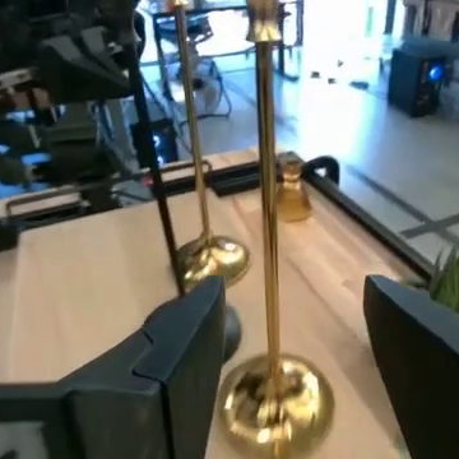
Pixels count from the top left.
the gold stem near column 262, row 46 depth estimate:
14.0 cm.
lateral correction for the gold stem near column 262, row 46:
Left.
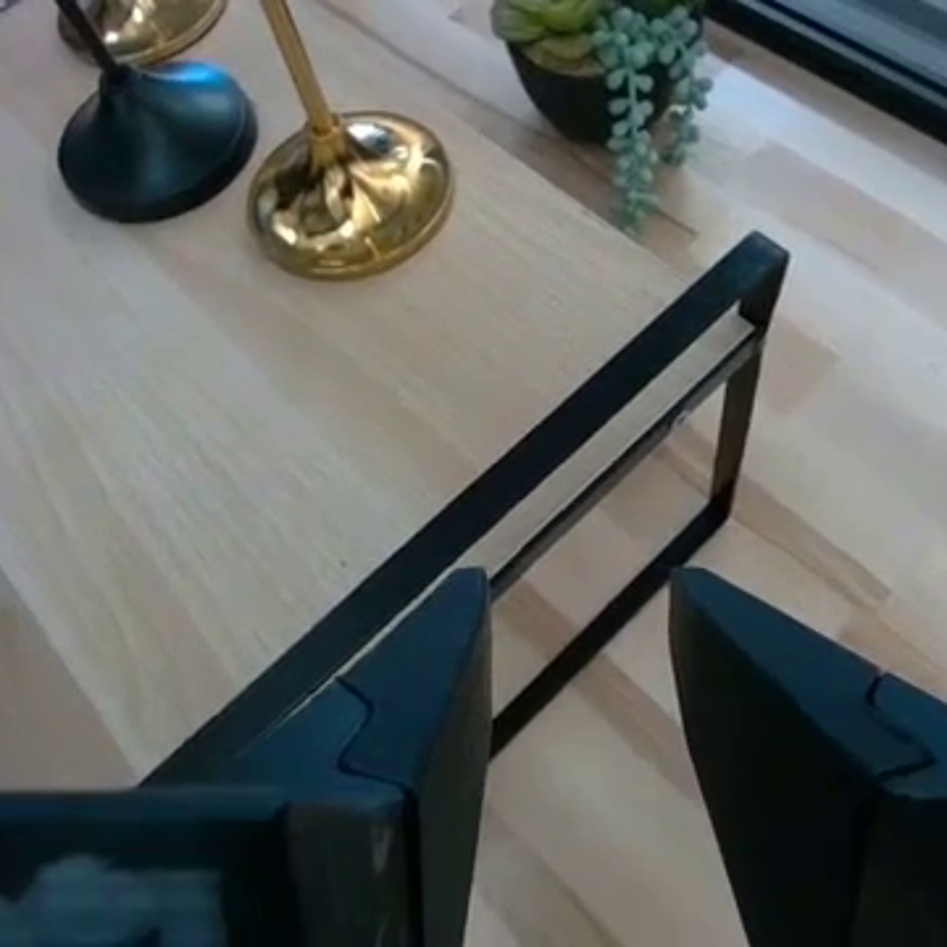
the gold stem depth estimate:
23.0 cm.
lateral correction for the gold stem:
Left.
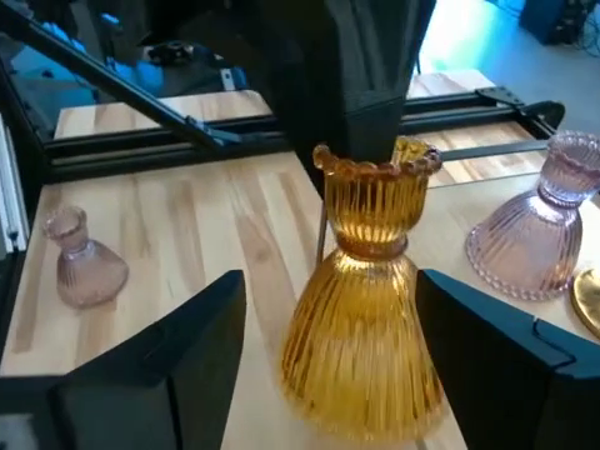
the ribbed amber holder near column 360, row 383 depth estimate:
12.5 cm.
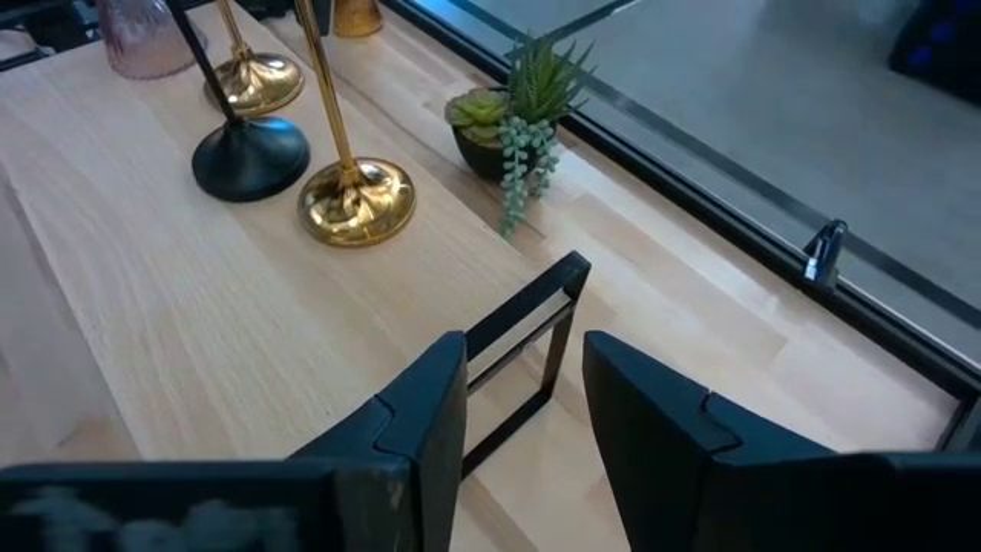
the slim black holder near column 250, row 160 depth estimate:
28.9 cm.
